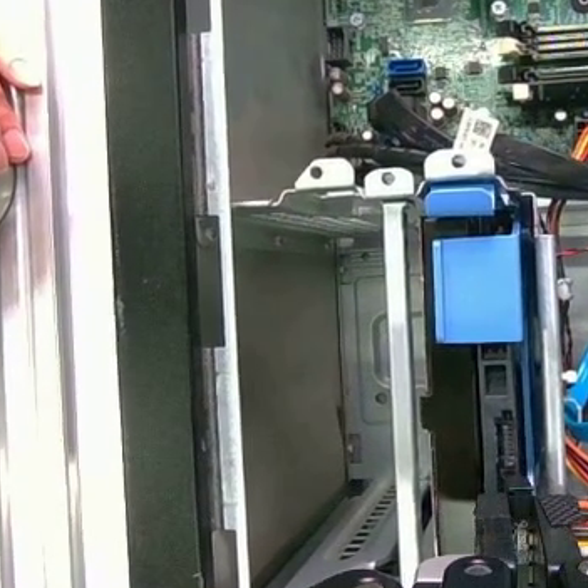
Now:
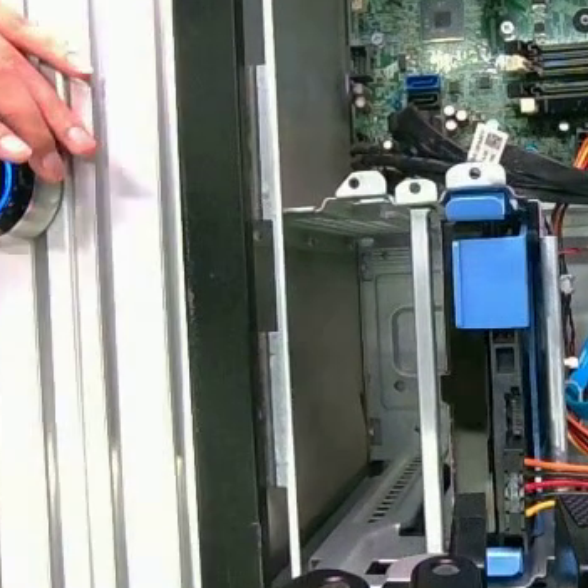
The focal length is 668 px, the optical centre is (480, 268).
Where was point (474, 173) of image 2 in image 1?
[458, 162]
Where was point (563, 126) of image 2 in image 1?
[560, 115]
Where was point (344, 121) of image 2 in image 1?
[319, 109]
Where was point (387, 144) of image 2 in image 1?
[367, 135]
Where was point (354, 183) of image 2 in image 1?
[316, 172]
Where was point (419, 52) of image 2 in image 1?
[402, 34]
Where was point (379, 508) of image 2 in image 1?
[353, 541]
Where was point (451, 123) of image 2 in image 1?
[437, 111]
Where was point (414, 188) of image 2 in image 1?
[387, 179]
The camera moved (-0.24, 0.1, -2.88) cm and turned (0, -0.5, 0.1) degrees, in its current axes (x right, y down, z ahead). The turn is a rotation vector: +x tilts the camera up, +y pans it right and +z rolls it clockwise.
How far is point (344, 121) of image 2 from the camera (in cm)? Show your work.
In image 1: (319, 109)
Lens distortion: small
With the camera's turn undone = (319, 109) rotated by (0, 0.5, -0.1) degrees = (325, 110)
Parallax in x = 325 - 344 = -19 px
Pixels from centre = 325 - 480 = -155 px
Depth = (focal length * move right - pixels from centre * move ahead) / parallax = (668 * (-0.24) - (-155) * (-2.88)) / (-19) = (-160.32 - 446.4) / (-19) = -606.72 / (-19) = 31.9 cm
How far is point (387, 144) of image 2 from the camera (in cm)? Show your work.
In image 1: (367, 135)
Lens distortion: small
With the camera's turn undone = (367, 135) rotated by (0, 0.5, -0.1) degrees = (373, 135)
Parallax in x = 373 - 387 = -14 px
Pixels from centre = 373 - 480 = -107 px
Depth = (focal length * move right - pixels from centre * move ahead) / parallax = (668 * (-0.24) - (-107) * (-2.88)) / (-14) = (-160.32 - 308.16) / (-14) = -468.48 / (-14) = 33.5 cm
